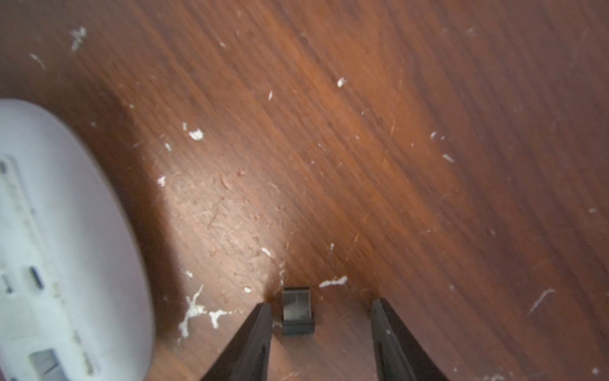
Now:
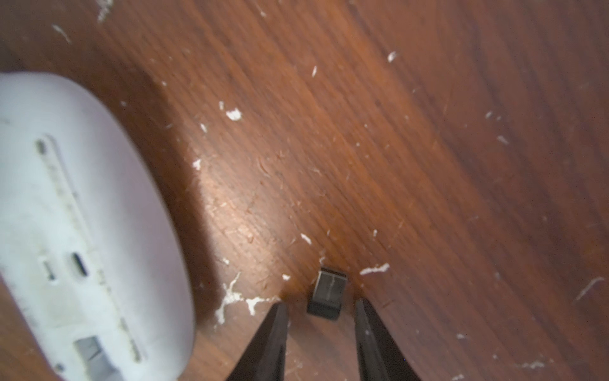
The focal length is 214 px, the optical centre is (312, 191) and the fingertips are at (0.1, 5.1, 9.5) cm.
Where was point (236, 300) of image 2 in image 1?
[199, 313]
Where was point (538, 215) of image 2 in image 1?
[486, 229]
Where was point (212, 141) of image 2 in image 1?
[175, 159]
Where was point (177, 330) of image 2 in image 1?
[134, 342]
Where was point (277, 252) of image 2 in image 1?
[238, 265]
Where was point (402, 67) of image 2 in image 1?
[350, 91]
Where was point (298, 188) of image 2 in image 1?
[257, 203]
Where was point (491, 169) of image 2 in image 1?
[439, 185]
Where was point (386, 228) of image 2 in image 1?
[342, 241]
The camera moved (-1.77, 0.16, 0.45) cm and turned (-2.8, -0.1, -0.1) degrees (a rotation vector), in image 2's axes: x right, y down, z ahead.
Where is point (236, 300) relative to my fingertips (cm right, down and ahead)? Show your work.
Same point in image 1: (199, 313)
Lens distortion: small
Corrected for the turn = (199, 313) rotated by (2.8, 0.1, 0.1) degrees = (202, 299)
Parallax in x = 202 − 236 = -34 px
Pixels from centre = 202 − 312 = -110 px
Depth = (focal length × move right − pixels from centre × move ahead) ÷ parallax = (214 × (-1.77) − (-110) × 0.45) ÷ (-34) = (-378.78 − (-49.5)) ÷ (-34) = -329.28 ÷ (-34) = 9.7 cm
Right of the camera ≈ -3.5 cm
Down from the camera ≈ 4.6 cm
Offset = (right, down, depth) − fingertips = (-3.5, 4.6, 9.7) − (0.1, 5.1, 9.5) = (-3.6, -0.5, 0.2) cm
Would closing now pinch that exact spot? maybe
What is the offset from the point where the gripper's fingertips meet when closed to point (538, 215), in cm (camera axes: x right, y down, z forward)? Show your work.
Same point in image 1: (486, 229)
Lens distortion: small
Corrected for the turn = (486, 229) rotated by (2.8, 0.1, 0.1) degrees = (485, 219)
Parallax in x = 485 − 538 = -53 px
Pixels from centre = 485 − 312 = 173 px
Depth = (focal length × move right − pixels from centre × move ahead) ÷ parallax = (214 × (-1.77) − 173 × 0.45) ÷ (-53) = (-378.78 − 77.85) ÷ (-53) = -456.63 ÷ (-53) = 8.6 cm
Right of the camera = (x − centre x) × depth ÷ focal length = (538 − 312) × 8.6 ÷ 214 = 9.1 cm
Down from the camera = (y − centre y) × depth ÷ focal length = (215 − 191) × 8.6 ÷ 214 = 1.0 cm
Offset = (right, down, depth) − fingertips = (9.1, 1.0, 8.6) − (0.1, 5.1, 9.5) = (9.0, -4.1, -0.9) cm
Would closing now pinch that exact spot? no
